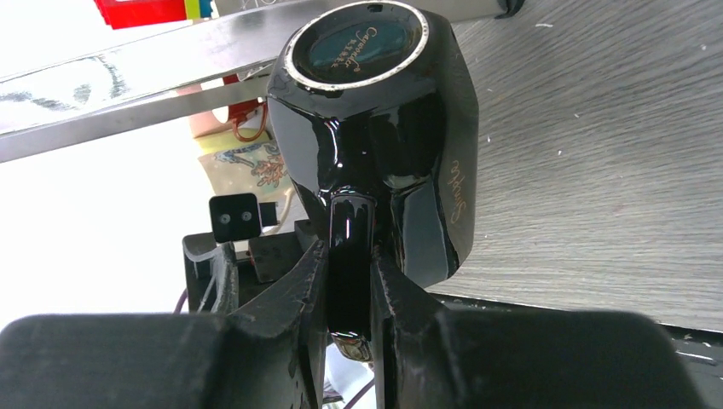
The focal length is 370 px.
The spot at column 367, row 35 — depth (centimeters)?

12.5 cm

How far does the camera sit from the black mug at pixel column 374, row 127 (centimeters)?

11.3 cm

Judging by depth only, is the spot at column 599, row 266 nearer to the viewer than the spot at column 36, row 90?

no

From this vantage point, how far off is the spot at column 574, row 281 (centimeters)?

23.7 cm

